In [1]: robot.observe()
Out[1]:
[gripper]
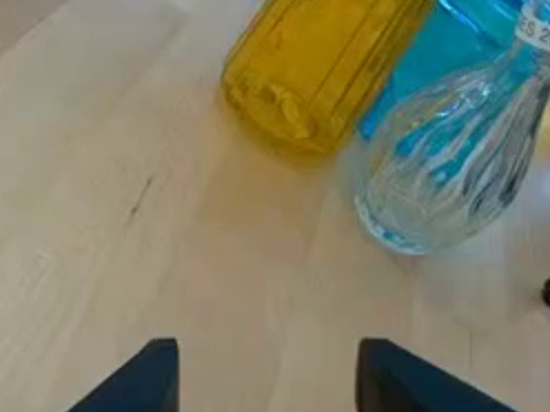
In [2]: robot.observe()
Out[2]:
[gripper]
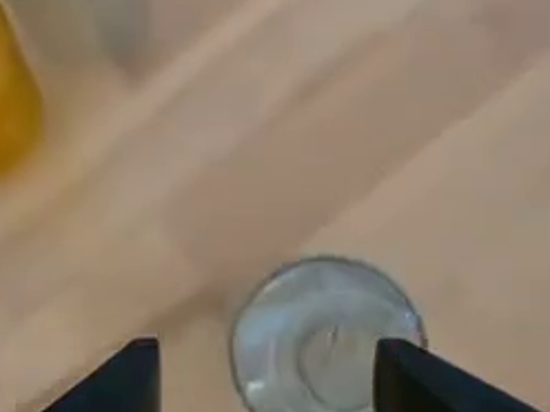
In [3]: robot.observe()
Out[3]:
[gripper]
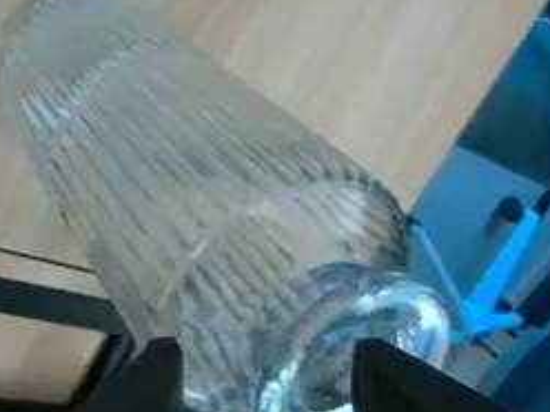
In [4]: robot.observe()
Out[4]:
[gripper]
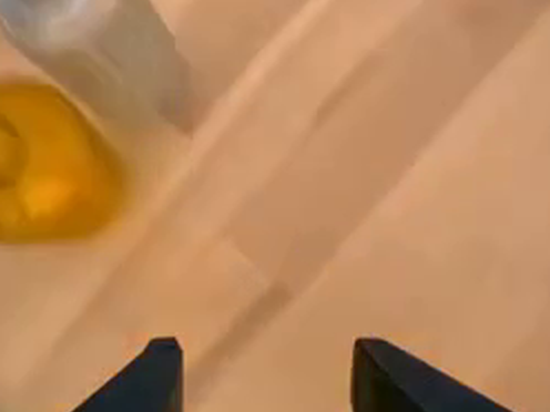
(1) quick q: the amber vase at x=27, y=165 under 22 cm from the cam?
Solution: No.
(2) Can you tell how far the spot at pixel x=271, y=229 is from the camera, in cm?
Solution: Approximately 36.4 cm.
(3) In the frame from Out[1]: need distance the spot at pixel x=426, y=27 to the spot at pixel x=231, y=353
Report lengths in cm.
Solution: My estimate is 17.6 cm.
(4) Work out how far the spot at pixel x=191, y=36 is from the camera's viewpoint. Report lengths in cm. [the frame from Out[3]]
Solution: It's 21.6 cm away.
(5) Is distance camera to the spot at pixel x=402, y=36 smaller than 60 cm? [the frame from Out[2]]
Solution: Yes.
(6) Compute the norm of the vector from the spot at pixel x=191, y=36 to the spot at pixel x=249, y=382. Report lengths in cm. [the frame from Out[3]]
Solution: I'd say 13.2 cm.
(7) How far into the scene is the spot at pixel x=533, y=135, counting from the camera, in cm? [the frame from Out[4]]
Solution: 36.2 cm from the camera.
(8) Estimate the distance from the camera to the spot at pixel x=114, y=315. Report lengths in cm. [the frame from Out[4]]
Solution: It's roughly 36.3 cm from the lens.
